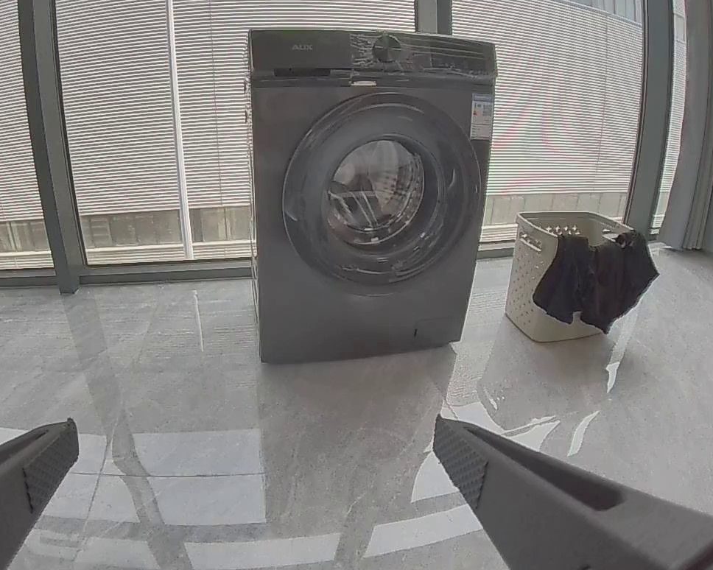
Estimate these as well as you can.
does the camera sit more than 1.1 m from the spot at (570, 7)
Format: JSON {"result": true}
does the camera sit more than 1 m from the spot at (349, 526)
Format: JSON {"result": false}
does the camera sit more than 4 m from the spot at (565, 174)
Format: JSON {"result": false}
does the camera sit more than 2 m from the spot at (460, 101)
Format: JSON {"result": false}
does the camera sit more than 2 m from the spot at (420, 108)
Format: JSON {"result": false}
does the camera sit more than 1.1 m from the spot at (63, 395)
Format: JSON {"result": false}
